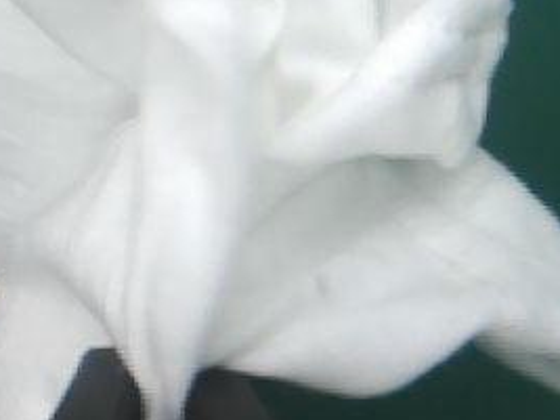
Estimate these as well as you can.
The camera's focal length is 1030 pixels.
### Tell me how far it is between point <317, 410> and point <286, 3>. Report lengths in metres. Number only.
0.14

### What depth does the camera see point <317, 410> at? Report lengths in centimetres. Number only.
25

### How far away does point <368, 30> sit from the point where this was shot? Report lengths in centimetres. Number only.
14

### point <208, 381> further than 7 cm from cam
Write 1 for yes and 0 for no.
1

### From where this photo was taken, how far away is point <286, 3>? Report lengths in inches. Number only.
5

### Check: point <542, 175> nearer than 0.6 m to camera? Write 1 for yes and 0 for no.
1

